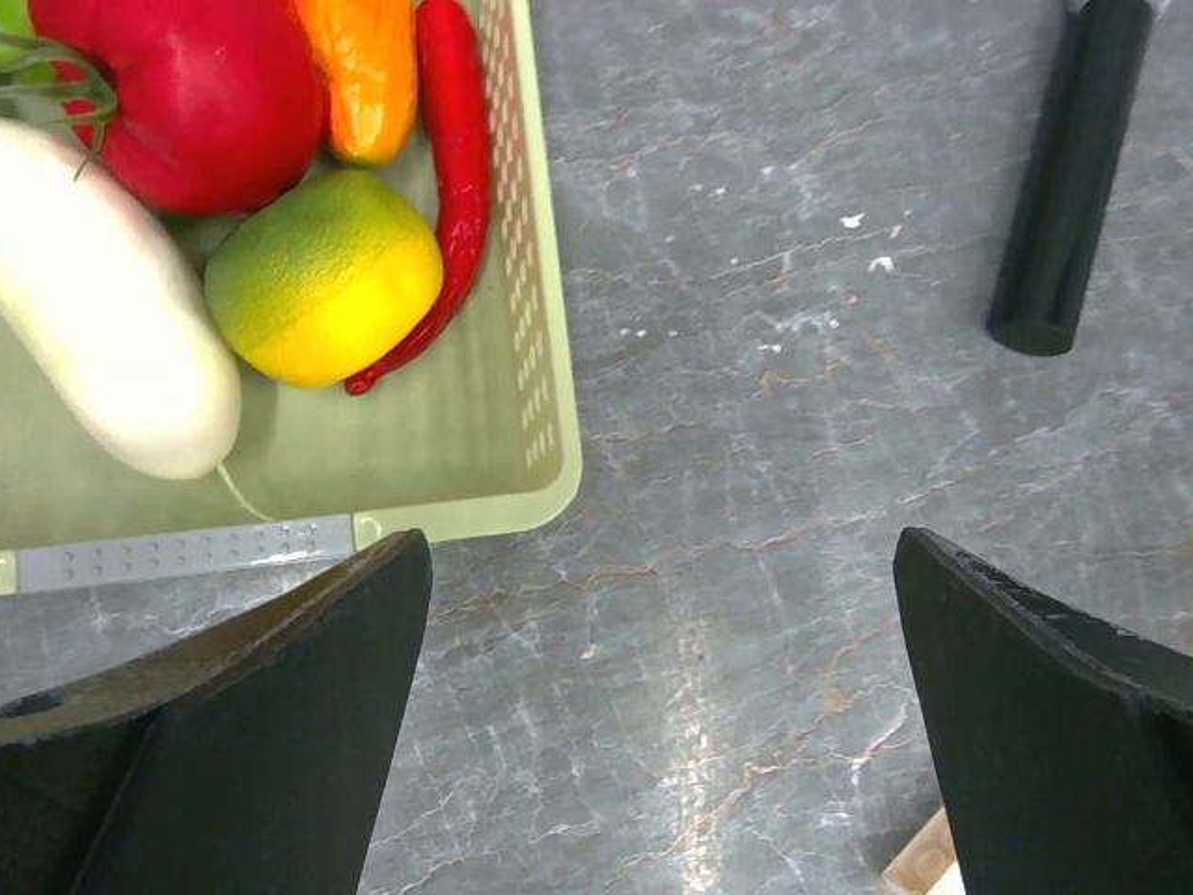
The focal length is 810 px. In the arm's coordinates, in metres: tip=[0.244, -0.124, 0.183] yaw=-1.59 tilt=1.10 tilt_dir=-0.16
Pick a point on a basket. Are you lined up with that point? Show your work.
Basket: pixel (10, 511)
Spot straight below the gripper: (550, 584)
Error right in the picture: about -0.181 m
Error up in the picture: about 0.024 m
Picture right, in the arm's axes = (cos(yaw), sin(yaw)) = (cos(-1.59), sin(-1.59)) = (-0.019, -1.000)
Picture up, in the arm's axes = (-sin(yaw), cos(yaw)) = (1.000, -0.019)
Move = error right * picture right + error up * picture up = -0.181 * (-0.019, -1.000) + 0.024 * (1.000, -0.019) = (0.027, 0.181) m
Goal = tip + move = (0.244, -0.124) + (0.027, 0.181) = (0.271, 0.057) m
Distance to move = sqrt(0.027^2 + 0.181^2) = 0.183 m
Lined up (within 0.02 m)? 0.183 >= 0.02, so no
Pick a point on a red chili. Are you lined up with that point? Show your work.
Red chili: pixel (453, 107)
Spot straight below the gripper: (550, 584)
Error right in the picture: about -0.044 m
Error up in the picture: about 0.176 m
Picture right, in the arm's axes = (cos(yaw), sin(yaw)) = (cos(-1.59), sin(-1.59)) = (-0.019, -1.000)
Picture up, in the arm's axes = (-sin(yaw), cos(yaw)) = (1.000, -0.019)
Move = error right * picture right + error up * picture up = -0.044 * (-0.019, -1.000) + 0.176 * (1.000, -0.019) = (0.177, 0.041) m
Goal = tip + move = (0.244, -0.124) + (0.177, 0.041) = (0.421, -0.083) m
Distance to move = sqrt(0.177^2 + 0.041^2) = 0.182 m
Lined up (within 0.02 m)? 0.182 >= 0.02, so no
